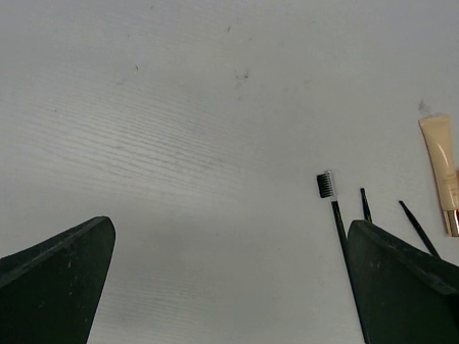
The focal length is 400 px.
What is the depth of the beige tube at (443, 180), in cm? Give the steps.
True size ≈ 12.5 cm
Endpoints: (434, 117), (452, 236)
Size in pixels = √((452 − 434)² + (236 − 117)²) = 120 px
Depth = focal length × true size / size in pixels = 400 × 12.5 / 120 = 41.7 cm
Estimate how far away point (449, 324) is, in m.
0.08
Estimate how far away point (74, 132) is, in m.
0.32
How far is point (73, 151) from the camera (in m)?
0.32
